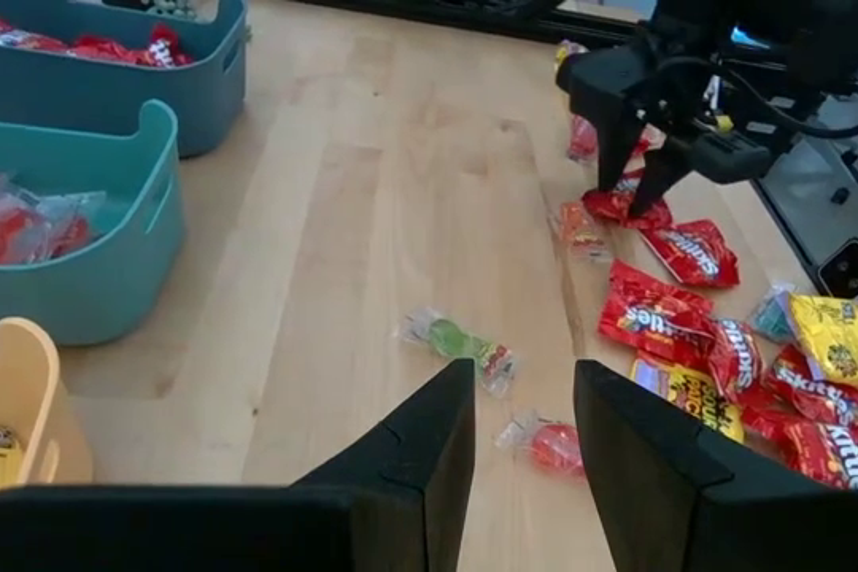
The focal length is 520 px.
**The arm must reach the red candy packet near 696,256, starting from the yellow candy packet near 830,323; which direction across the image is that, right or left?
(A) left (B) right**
A

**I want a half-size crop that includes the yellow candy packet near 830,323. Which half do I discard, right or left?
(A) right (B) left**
B

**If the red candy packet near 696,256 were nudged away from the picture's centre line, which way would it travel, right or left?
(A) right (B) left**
A

